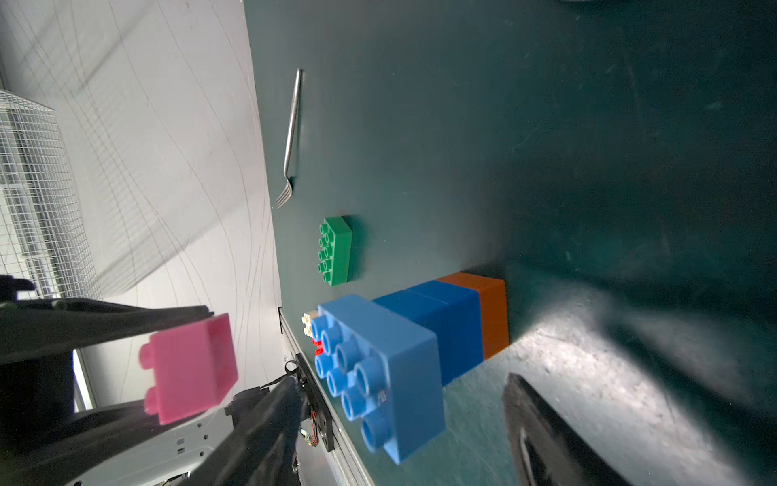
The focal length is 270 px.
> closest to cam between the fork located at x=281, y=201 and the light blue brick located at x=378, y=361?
The light blue brick.
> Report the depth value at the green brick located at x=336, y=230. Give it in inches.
Approximately 10.9 in.
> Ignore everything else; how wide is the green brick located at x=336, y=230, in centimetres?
Approximately 3.3 cm.
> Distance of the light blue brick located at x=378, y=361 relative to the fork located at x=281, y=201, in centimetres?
Approximately 52.1 cm.
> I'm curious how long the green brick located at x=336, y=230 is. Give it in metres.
Approximately 0.069 m.
